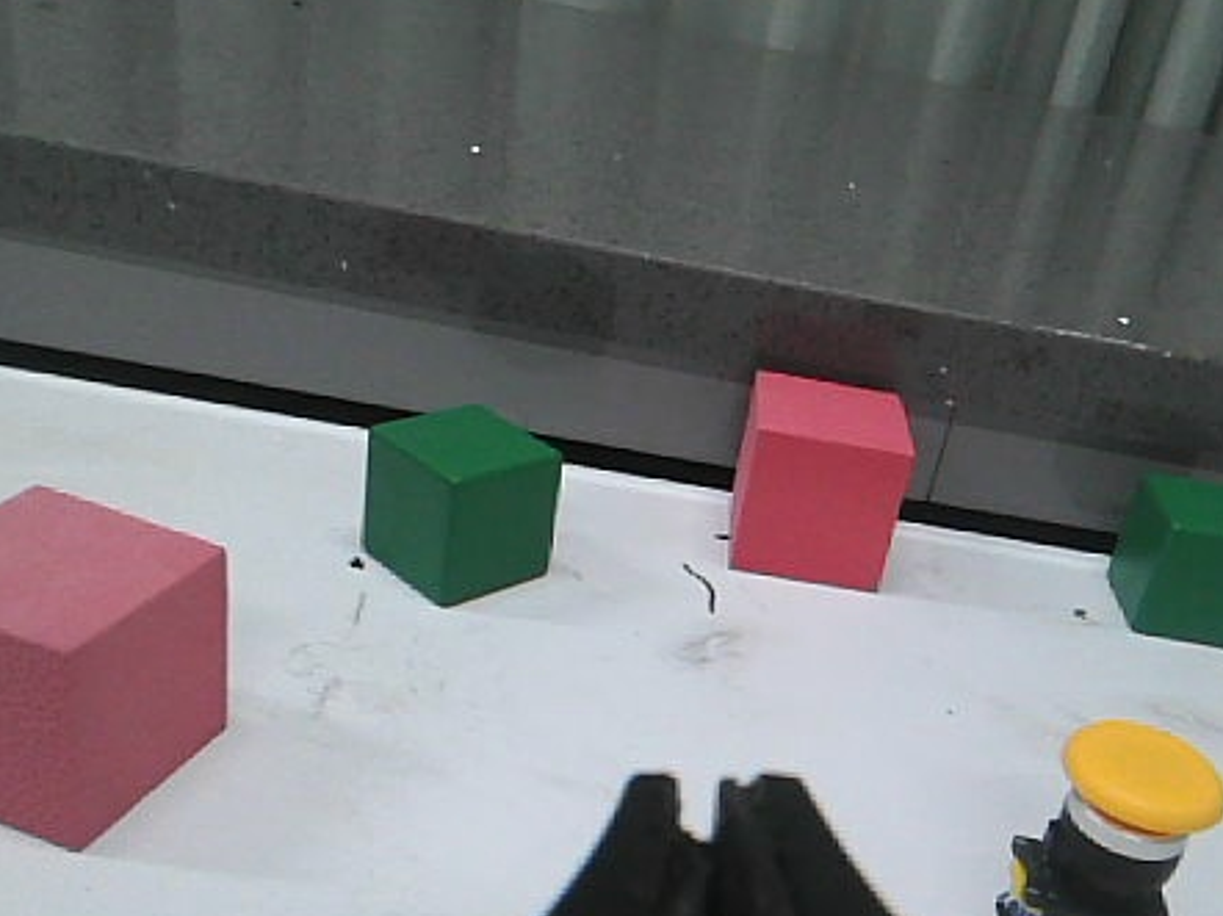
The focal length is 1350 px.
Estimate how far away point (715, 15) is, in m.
1.112
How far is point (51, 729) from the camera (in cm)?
31.7
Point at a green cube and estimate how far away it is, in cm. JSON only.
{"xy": [460, 485], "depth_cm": 44.0}
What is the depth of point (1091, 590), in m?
0.562
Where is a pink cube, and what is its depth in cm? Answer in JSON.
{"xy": [42, 640], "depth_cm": 30.8}
